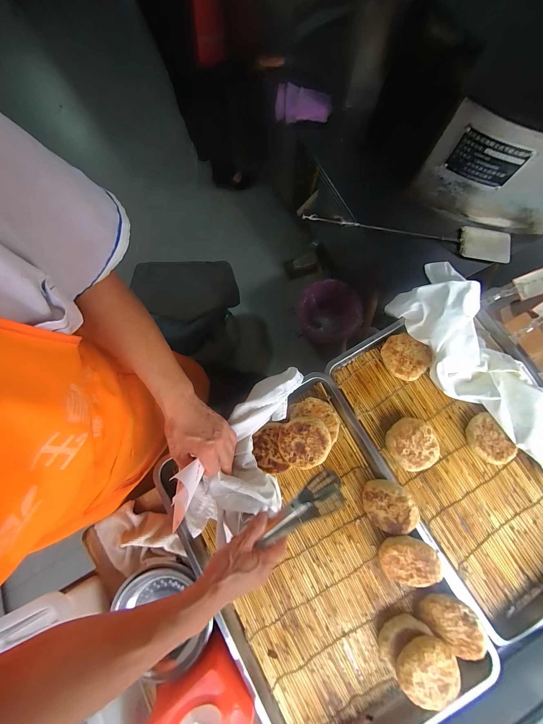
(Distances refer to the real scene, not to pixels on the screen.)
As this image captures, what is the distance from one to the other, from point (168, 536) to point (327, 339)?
0.940 m

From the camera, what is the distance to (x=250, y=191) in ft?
4.373

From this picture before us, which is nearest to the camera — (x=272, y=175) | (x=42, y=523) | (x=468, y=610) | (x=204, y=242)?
(x=42, y=523)

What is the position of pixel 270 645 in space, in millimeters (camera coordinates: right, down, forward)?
(-3, 510, 467)

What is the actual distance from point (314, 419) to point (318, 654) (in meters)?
0.416

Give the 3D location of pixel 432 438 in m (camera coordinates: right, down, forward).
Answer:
(0.309, 0.146, 0.496)

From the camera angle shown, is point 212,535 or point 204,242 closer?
point 212,535

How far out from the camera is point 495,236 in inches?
21.73

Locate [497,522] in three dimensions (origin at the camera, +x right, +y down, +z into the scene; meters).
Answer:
(0.425, 0.302, 0.487)

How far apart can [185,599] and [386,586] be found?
37.0 centimetres

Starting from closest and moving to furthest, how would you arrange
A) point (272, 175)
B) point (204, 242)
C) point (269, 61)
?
point (269, 61)
point (272, 175)
point (204, 242)

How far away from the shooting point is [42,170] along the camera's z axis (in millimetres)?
202

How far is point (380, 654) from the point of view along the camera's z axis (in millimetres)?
448

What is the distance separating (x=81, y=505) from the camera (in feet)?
1.094

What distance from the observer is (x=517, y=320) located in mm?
575

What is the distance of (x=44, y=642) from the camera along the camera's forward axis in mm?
278

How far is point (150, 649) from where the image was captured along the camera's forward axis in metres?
0.292

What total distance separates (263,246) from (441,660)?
145.4cm

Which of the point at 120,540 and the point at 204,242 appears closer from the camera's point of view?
the point at 120,540

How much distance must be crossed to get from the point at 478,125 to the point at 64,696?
2.952ft

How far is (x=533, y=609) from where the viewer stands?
443 mm

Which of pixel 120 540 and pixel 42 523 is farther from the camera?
pixel 120 540

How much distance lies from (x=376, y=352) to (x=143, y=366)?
0.448m
